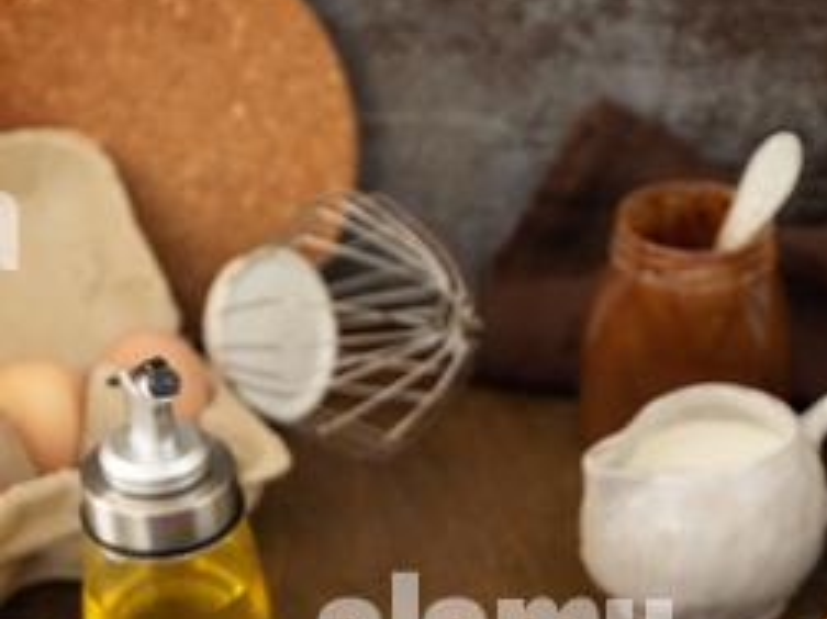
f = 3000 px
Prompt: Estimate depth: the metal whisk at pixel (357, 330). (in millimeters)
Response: 1259 millimeters.

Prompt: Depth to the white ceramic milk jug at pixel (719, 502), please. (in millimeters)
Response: 1069 millimeters.

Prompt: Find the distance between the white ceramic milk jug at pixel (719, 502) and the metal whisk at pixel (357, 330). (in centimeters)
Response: 25.0 centimeters.

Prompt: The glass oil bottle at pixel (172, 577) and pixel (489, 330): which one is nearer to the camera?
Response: The glass oil bottle at pixel (172, 577).

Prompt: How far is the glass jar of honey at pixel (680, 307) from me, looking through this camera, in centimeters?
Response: 112.5 centimeters.

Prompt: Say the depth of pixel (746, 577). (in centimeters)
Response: 108.7 centimeters.

